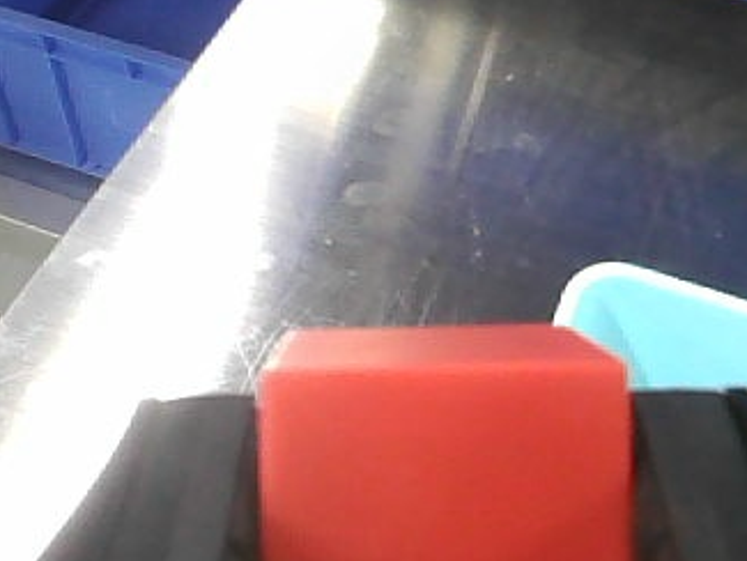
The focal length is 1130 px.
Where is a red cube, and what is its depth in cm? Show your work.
Location: (444, 467)
Edges: (263, 537), (631, 529)
Apparent size = sqrt((631 - 263)**2 + (537 - 529)**2) = 368 px
Physical size ~ 3.3 cm
Depth = focal length * physical size / apparent size = 1130 * 3.3 / 368 = 10.1 cm
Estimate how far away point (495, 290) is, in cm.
40.3
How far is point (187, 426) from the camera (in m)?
0.105
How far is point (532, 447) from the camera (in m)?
0.102
